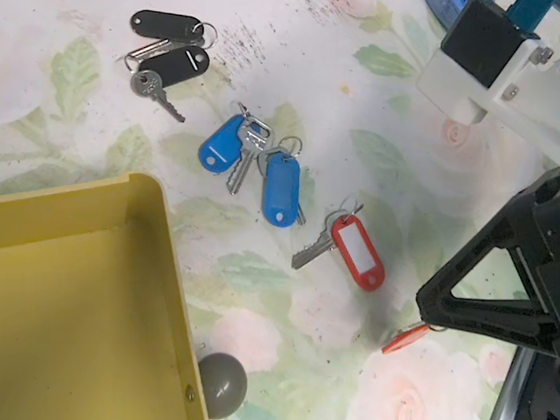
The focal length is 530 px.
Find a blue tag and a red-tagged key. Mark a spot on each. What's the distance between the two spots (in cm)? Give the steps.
Blue tag: pixel (281, 169), depth ≈ 34.5 cm
Red-tagged key: pixel (349, 235), depth ≈ 34.5 cm
Difference in the image plane ≈ 6.0 cm
Depth difference = 34.5 - 34.5 = 0.0 cm
Total distance = √(difference in the image plane² + depth difference²) = √(6.0² + 0.0²) = 6.0 cm
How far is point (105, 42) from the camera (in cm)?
34.8
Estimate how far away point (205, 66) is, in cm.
36.4
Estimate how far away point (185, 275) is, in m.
0.301
